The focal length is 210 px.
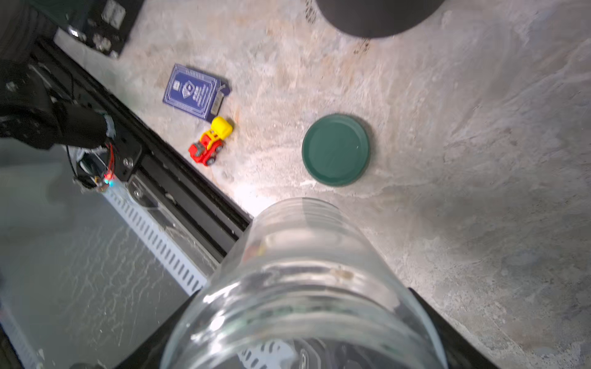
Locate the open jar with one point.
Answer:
[304, 255]

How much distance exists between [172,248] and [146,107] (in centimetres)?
23.2

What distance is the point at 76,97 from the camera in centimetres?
39.4

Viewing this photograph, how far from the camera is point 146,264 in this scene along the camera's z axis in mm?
333

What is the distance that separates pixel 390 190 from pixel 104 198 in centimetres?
47.2

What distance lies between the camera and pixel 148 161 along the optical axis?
34.5cm

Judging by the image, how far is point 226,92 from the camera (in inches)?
12.23

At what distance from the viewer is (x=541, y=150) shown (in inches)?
8.36

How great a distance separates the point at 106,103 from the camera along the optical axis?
377 mm

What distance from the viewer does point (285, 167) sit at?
286 millimetres

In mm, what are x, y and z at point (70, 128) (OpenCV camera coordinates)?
(-333, -72, 299)

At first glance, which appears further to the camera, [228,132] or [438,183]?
[228,132]

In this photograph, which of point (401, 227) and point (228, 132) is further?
point (228, 132)

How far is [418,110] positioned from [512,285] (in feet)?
0.649

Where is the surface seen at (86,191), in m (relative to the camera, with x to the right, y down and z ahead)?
(-0.394, 0.016, 0.380)

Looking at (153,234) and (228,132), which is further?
(153,234)

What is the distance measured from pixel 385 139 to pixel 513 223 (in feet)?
0.501

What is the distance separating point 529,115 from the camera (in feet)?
0.711

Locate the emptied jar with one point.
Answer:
(304,280)
